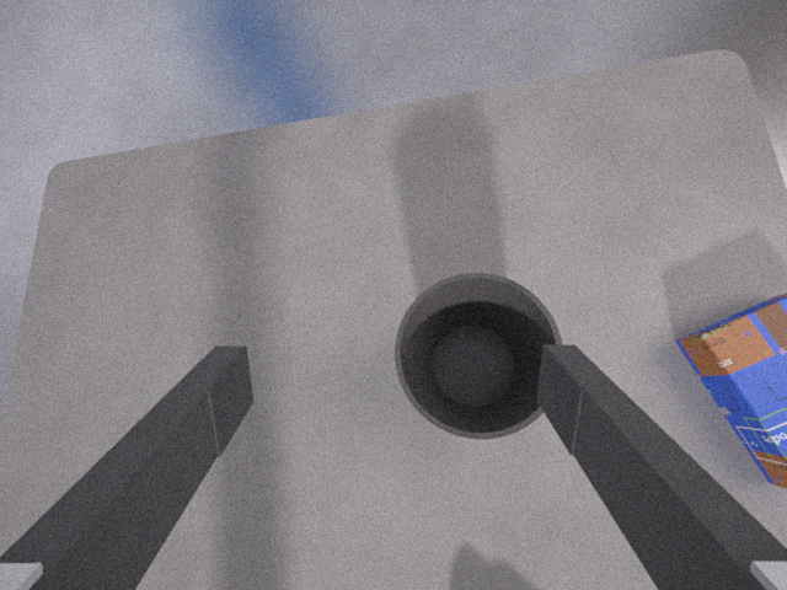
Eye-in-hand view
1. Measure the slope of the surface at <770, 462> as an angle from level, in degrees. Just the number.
90
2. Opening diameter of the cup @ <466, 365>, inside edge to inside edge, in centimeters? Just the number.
7
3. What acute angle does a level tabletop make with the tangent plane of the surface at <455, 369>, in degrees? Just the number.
0
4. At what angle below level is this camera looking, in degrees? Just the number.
73
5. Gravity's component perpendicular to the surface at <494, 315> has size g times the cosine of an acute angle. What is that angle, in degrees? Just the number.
86
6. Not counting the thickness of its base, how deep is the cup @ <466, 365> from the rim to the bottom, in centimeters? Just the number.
10
